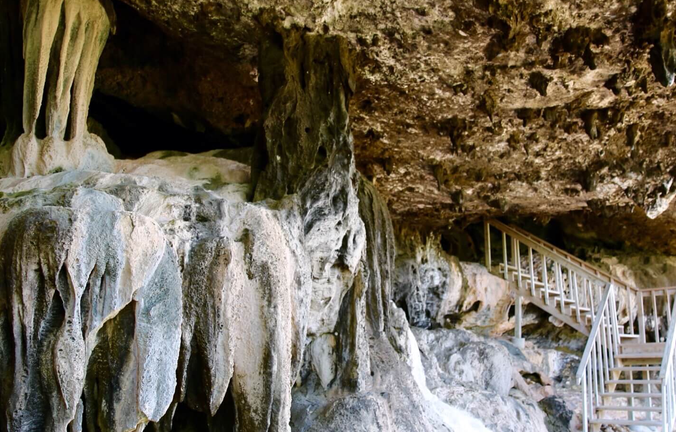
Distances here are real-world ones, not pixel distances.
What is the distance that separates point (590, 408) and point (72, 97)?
23.6ft

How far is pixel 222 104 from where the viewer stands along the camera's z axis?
7.18m

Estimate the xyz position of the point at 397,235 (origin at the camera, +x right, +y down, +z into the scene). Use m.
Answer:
(0.96, 0.32, 11.35)

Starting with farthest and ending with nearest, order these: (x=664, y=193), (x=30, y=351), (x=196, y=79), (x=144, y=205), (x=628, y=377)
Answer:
(x=628, y=377), (x=664, y=193), (x=196, y=79), (x=144, y=205), (x=30, y=351)

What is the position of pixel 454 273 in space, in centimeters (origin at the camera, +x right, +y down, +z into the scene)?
(190, 94, 1145)

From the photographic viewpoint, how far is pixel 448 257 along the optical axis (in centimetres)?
1178

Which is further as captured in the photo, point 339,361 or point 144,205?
point 339,361

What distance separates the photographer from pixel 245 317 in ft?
14.5

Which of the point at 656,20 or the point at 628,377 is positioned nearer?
the point at 656,20

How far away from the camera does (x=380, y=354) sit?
22.0 ft

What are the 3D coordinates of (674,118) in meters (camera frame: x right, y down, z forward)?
(3.54, -1.02, 7.39)

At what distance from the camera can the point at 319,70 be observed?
5.97 metres

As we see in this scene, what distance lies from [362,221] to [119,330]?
3103 mm

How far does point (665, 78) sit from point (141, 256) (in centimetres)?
440

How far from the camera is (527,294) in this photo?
1200cm

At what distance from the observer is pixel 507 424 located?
785cm

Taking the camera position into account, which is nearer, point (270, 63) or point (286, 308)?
point (286, 308)

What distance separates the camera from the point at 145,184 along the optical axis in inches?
178

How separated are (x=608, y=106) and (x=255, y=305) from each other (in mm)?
4630

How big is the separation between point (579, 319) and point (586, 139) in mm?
4423

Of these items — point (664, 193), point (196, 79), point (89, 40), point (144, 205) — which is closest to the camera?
point (144, 205)

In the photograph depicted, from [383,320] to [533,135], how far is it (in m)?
2.76

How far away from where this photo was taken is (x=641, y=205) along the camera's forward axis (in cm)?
948
